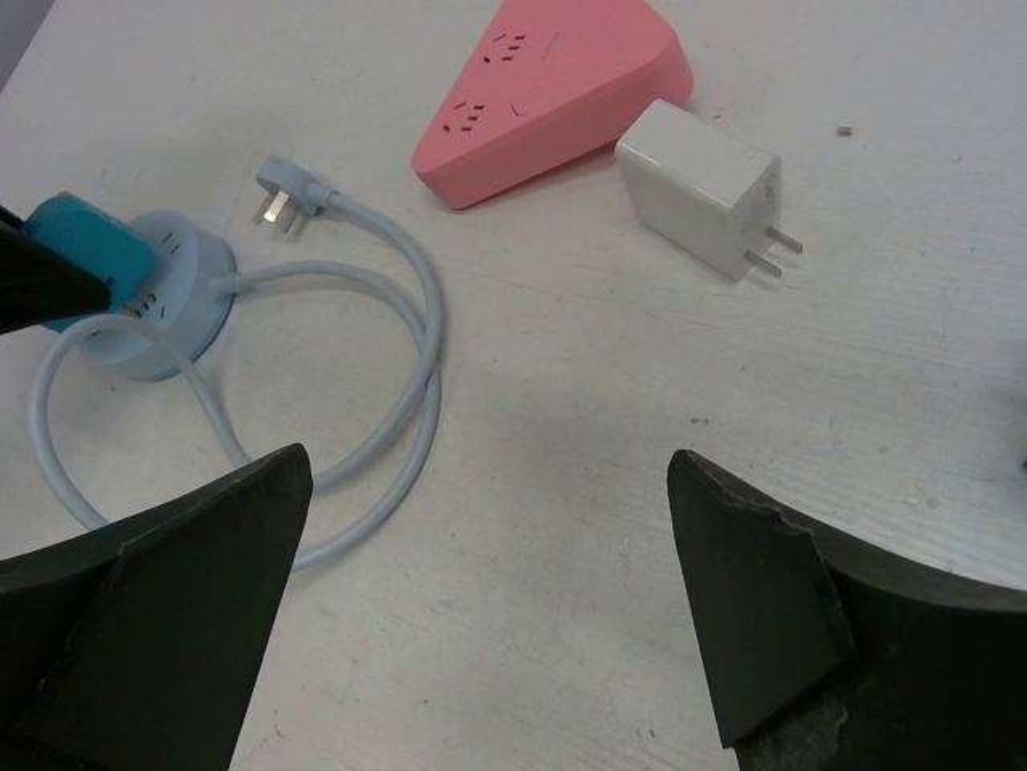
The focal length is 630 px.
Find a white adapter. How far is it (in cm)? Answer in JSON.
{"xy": [700, 180], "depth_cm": 22.3}
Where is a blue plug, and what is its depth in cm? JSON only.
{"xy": [90, 241], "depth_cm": 31.3}
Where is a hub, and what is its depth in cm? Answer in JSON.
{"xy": [169, 314], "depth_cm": 34.7}
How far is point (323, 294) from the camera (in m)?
0.35
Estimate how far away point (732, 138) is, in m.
0.22
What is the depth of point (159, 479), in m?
0.35
